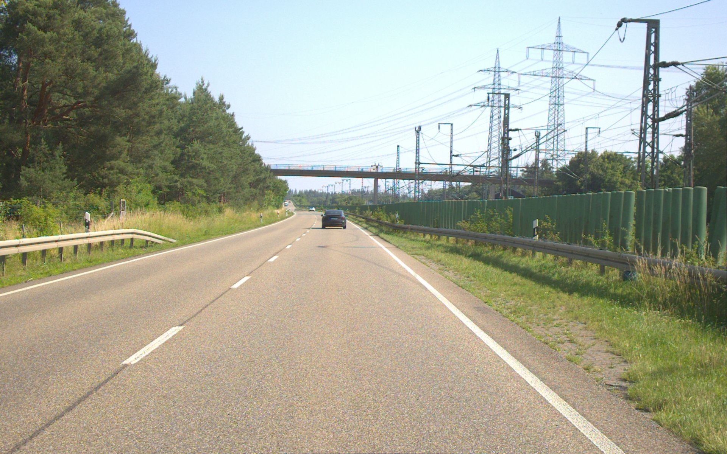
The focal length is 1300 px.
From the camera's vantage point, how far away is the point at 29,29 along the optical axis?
6828 cm

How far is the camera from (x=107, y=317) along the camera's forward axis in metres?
17.8

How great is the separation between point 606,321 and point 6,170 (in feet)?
179

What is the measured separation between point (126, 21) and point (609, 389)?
6739 cm

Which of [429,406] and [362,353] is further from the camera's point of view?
[362,353]

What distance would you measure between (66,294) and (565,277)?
12.1 m

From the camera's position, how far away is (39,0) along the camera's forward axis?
6746 cm

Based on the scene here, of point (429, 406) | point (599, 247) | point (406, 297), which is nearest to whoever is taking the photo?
point (429, 406)

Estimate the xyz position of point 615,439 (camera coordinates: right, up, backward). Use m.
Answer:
(1.68, -1.43, -8.56)

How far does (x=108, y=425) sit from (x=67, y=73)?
60134mm

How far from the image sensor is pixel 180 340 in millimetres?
14831

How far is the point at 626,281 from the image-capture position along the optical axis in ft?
83.9

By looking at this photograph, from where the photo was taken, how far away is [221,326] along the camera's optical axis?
16.5 meters

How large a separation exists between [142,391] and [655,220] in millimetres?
15876

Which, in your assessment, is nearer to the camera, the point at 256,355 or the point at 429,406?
the point at 429,406

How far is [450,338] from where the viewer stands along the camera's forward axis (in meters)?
15.2

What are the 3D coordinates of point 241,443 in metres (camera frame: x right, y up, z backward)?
(-0.77, -1.41, -8.33)

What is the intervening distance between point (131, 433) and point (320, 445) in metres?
1.35

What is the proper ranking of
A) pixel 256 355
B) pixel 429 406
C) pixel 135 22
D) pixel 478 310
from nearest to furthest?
pixel 429 406
pixel 256 355
pixel 478 310
pixel 135 22

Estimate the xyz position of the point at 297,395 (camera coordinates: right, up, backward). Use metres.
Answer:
(-0.51, -1.40, -10.54)

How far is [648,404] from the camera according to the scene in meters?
10.5

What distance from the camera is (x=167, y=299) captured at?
69.3ft

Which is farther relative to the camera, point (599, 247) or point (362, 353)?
point (599, 247)
